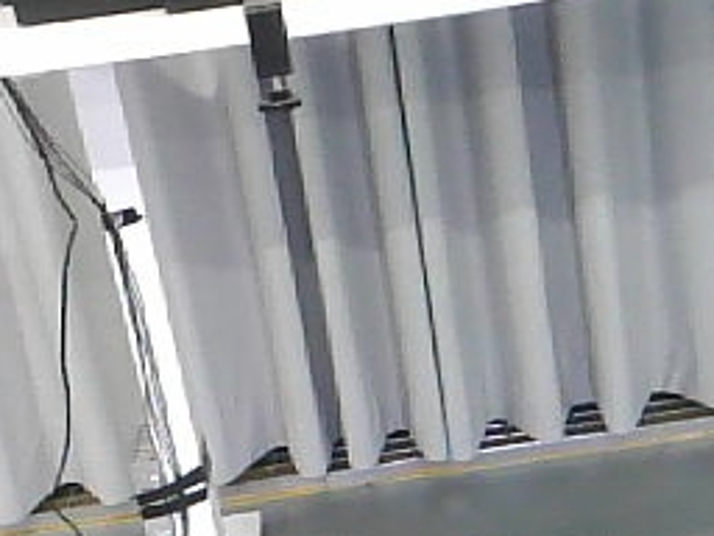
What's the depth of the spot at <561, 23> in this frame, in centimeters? 179.2 cm
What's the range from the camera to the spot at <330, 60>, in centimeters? 180.9 cm
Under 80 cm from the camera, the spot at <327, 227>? no
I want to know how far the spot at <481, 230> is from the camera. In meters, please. 1.925 m
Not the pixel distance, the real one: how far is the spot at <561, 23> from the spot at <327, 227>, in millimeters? 414 mm
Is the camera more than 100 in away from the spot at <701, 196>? no
